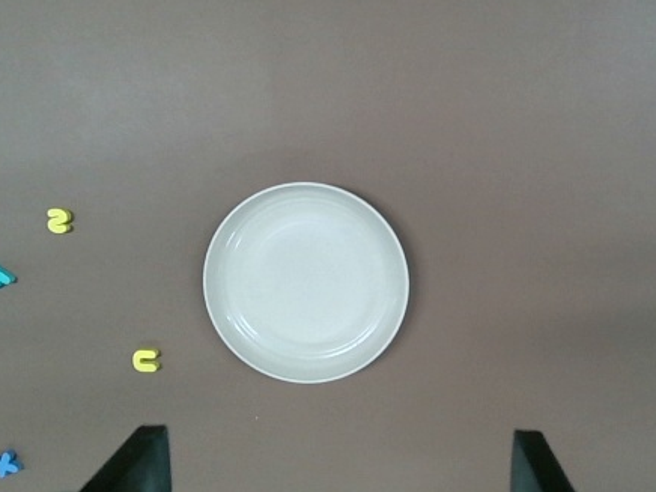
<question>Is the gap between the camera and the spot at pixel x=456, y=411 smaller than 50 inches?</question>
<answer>yes</answer>
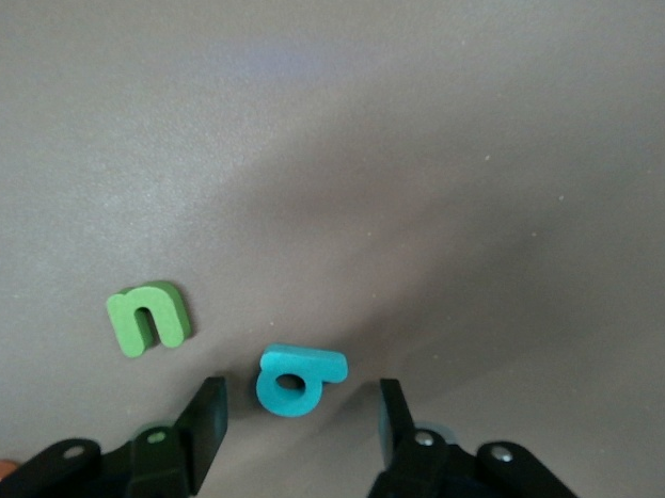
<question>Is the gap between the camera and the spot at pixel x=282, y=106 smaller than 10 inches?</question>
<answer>yes</answer>
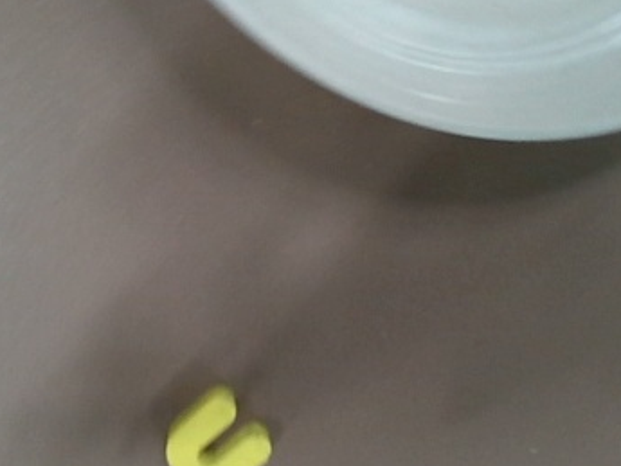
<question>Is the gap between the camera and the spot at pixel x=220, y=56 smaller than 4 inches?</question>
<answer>no</answer>
